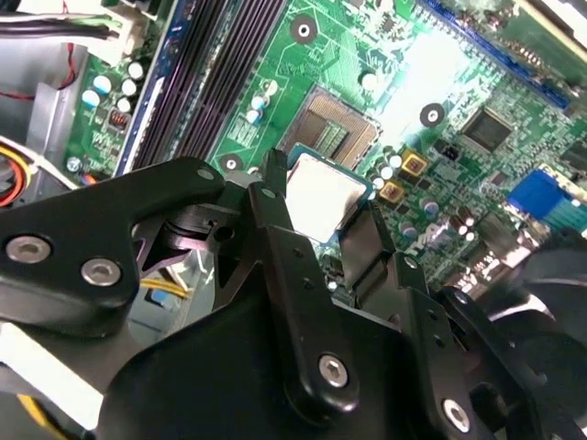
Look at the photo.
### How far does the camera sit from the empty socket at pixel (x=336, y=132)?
18.3 cm.

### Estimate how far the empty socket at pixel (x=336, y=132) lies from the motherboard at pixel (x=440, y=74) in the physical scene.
5.5 cm.

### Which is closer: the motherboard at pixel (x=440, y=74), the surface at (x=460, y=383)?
The surface at (x=460, y=383).

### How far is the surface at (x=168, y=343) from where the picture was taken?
6.2 cm.

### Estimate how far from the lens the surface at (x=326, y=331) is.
7.0 cm.

